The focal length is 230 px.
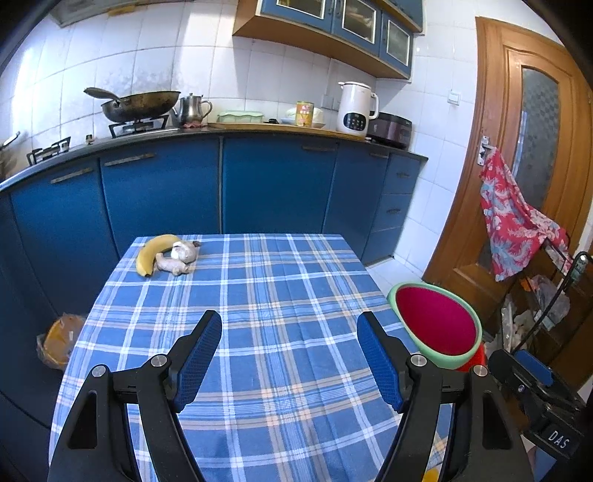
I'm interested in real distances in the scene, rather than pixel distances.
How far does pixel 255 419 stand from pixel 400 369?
0.717 feet

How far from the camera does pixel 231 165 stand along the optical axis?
67.1cm

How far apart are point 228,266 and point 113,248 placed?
462mm

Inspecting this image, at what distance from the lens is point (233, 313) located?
348 millimetres

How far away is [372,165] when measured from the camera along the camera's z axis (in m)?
1.005

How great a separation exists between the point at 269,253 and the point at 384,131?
3.911 ft

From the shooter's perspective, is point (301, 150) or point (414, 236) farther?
point (414, 236)

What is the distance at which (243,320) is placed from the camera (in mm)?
337

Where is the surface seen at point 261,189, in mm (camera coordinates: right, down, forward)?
(-105, -222, 776)

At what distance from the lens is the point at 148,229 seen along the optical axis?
62.2cm

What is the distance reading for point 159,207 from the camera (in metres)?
0.610

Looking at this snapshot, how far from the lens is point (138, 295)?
1.118 feet

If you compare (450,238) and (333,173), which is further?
(450,238)

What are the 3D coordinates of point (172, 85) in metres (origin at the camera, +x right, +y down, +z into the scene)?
(-0.562, -0.798, 0.757)

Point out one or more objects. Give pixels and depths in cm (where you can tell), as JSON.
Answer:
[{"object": "kettle", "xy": [355, 108], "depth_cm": 92.5}, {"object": "blue plaid table", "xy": [259, 314], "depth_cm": 35.3}, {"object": "garlic bulb", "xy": [184, 250], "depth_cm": 42.5}, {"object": "wooden door", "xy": [519, 148]}, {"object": "banana", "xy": [152, 252], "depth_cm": 41.3}, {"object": "wok", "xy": [136, 105], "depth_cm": 50.5}]

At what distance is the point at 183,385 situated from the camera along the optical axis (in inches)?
2.50

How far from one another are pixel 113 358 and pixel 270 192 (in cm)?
70.6
